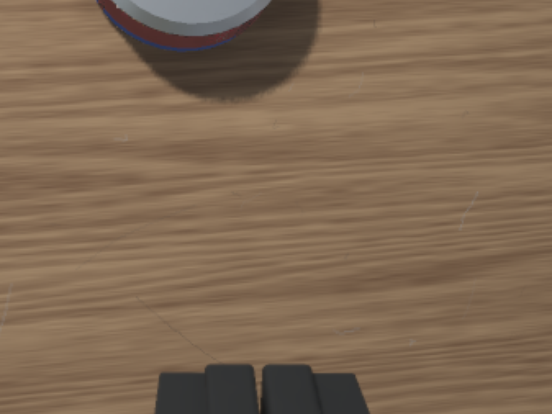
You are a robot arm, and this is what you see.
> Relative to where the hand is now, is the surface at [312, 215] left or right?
right
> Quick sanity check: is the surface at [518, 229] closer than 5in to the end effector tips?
no
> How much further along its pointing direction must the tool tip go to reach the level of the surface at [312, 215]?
10.3in
